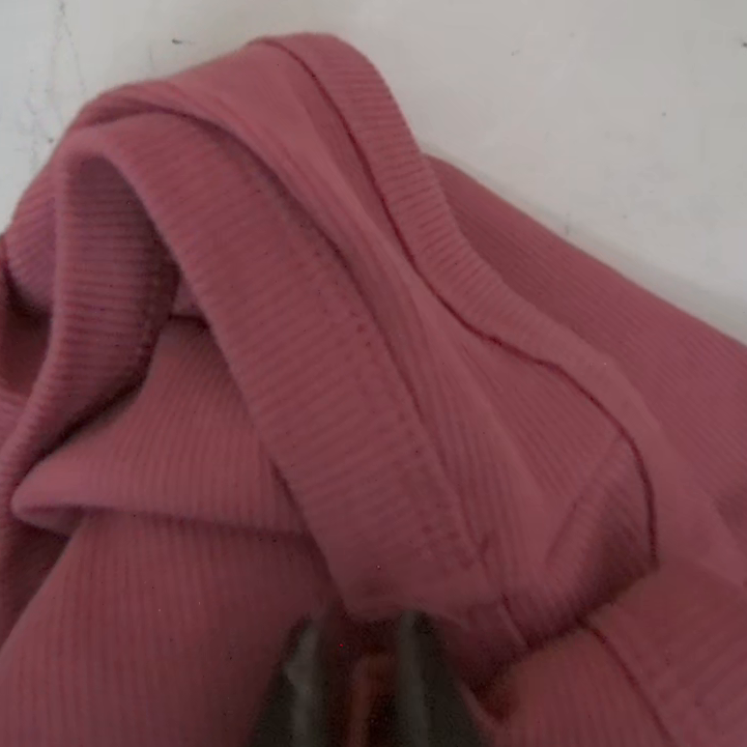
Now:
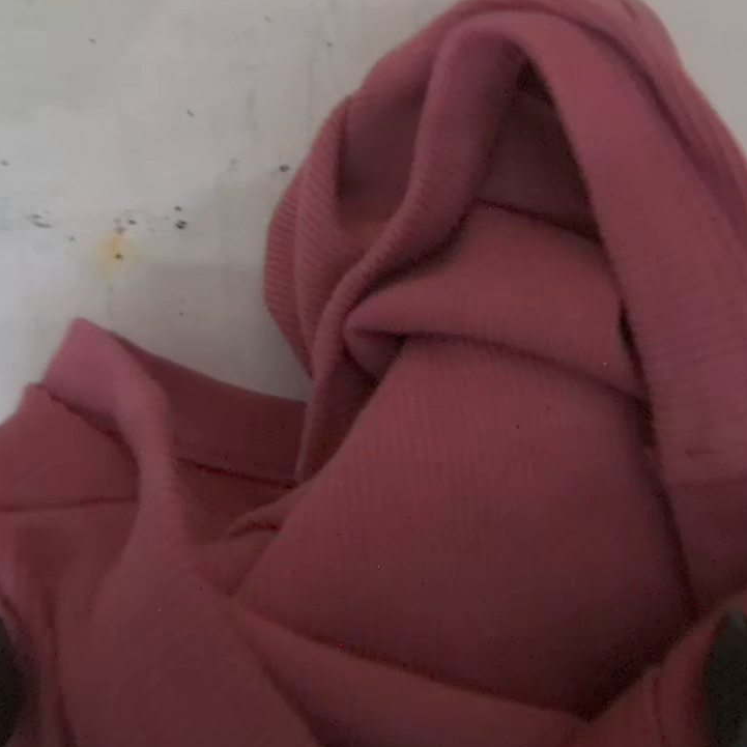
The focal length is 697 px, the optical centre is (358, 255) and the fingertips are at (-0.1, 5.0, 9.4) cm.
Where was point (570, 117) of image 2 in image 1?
[174, 246]
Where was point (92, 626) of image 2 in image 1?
out of view
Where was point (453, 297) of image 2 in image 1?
[111, 464]
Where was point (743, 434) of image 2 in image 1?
[422, 573]
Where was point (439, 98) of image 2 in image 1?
[69, 232]
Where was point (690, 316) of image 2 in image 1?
[344, 455]
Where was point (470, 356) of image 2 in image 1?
[134, 531]
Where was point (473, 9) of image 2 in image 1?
[89, 120]
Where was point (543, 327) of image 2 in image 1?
[200, 488]
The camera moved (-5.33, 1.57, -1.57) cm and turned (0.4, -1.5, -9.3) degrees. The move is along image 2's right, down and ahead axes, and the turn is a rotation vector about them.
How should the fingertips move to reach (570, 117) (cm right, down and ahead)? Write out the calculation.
Match in image 1: (174, 246)
Lens distortion: small
Without the rotation = (174, 246) rotated by (-0.4, 1.5, 9.3) degrees = (197, 223)
Parallax in x = 197 - 570 = -373 px
Pixels from centre = 197 - 358 = -161 px
Depth = (focal length · move right - pixels from centre · move ahead) / parallax = (697 · (-5.33) - (-161) · (-1.57)) / (-373) = (-3715.01 - 252.77) / (-373) = -3967.78 / (-373) = 10.6 cm
Right of the camera = (x - centre x) · depth / focal length = (570 - 358) · 10.6 / 697 = 3.2 cm
Down from the camera = (y - centre y) · depth / focal length = (117 - 255) · 10.6 / 697 = -2.1 cm
From the fingertips = (right, down, depth) - fingertips = (3.2, -2.1, 10.6) - (-0.1, 5.0, 9.4) = (3.3, -7.1, 1.2) cm
Would closing now pinch that exact spot? no
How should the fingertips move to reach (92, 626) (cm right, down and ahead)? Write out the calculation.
Match in image 1: out of view, so can't triangulate
Depth by eye ≈ 8.8 cm
Right of the camera ≈ -3.4 cm
Down from the camera ≈ 4.4 cm
From the fingertips = (right, down, depth) - fingertips = (-3.4, 4.4, 8.8) - (-0.1, 5.0, 9.4) = (-3.3, -0.6, -0.6) cm
Would closing now pinch that exact spot? maybe
